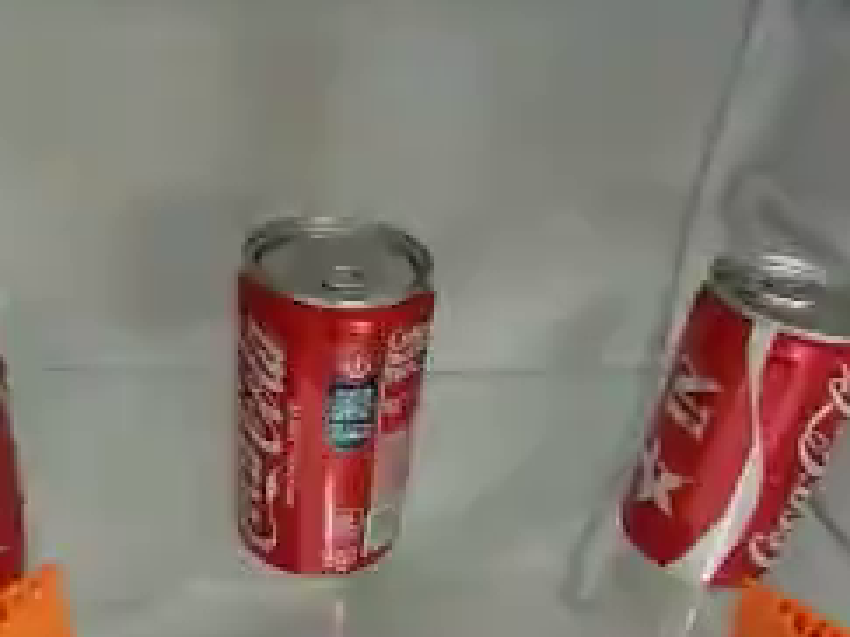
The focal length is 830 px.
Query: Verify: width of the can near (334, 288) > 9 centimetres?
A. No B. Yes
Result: A.
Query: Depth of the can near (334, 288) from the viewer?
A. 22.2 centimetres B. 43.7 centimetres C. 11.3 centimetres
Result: A.
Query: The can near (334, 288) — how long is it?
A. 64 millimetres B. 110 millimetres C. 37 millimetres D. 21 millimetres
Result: B.
